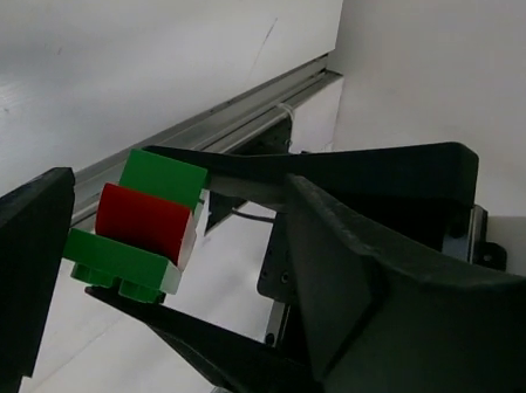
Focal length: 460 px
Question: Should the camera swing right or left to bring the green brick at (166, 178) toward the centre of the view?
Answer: left

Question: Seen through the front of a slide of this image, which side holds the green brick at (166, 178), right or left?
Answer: left

